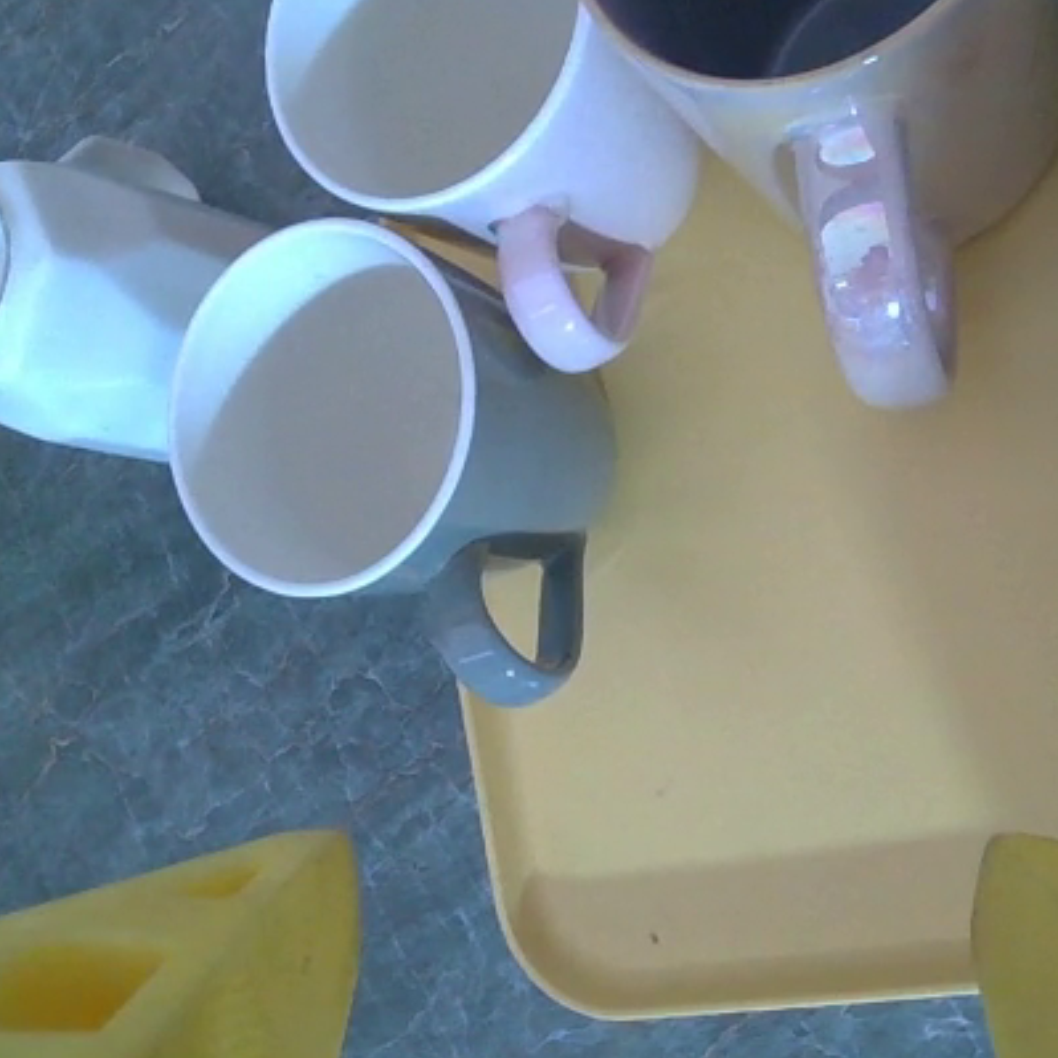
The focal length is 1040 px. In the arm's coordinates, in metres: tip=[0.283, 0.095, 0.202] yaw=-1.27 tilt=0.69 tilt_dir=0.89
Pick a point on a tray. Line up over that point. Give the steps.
Tray: pixel (868, 743)
Where the gripper would land: (974, 700)
Offset right in the picture ~ -0.027 m
Offset up in the picture ~ -0.012 m
Picture right, in the arm's axes = (cos(yaw), sin(yaw)) = (cos(-1.27), sin(-1.27)) = (0.296, -0.955)
Picture up, in the arm's axes = (-sin(yaw), cos(yaw)) = (0.955, 0.296)
Move = offset right * picture right + offset up * picture up = -0.027 * (0.296, -0.955) + (-0.012) * (0.955, 0.296) = (-0.019, 0.022) m
Goal = tip + move = (0.283, 0.095) + (-0.019, 0.022) = (0.264, 0.117) m
Length of the move = sqrt((-0.019)**2 + 0.022**2) = 0.029 m
Lined up before the move (within 0.02 m)? 0.029 >= 0.02, so no
